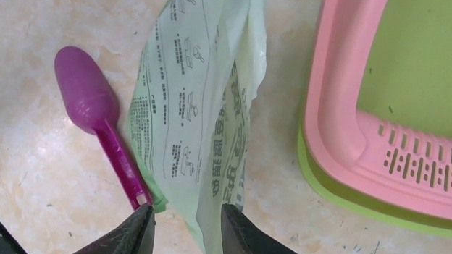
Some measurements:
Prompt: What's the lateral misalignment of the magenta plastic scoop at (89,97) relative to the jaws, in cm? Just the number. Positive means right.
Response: -12

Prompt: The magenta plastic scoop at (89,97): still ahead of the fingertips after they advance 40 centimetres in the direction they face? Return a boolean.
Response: False

